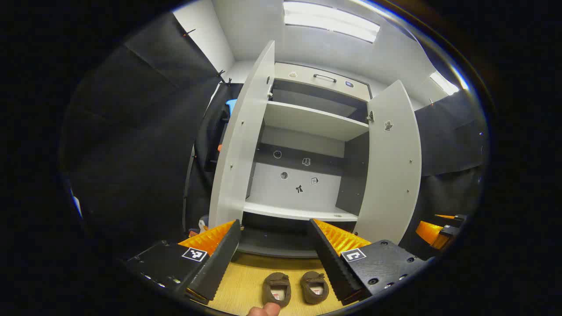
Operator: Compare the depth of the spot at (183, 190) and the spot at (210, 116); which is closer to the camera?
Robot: The spot at (183, 190).
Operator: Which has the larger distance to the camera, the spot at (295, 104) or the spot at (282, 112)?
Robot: The spot at (295, 104).
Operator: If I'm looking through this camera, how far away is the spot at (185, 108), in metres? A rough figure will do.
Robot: 0.77 meters.
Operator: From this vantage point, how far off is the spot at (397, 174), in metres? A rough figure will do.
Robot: 0.31 meters.
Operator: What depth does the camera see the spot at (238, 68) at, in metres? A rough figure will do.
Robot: 2.13 meters.
